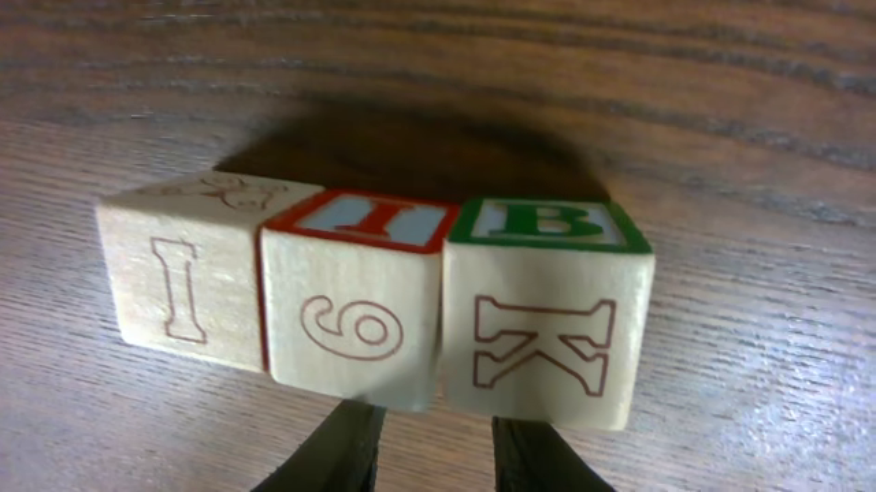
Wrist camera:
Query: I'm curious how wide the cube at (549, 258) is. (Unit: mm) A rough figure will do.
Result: 30 mm
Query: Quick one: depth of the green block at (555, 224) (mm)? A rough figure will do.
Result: 75 mm
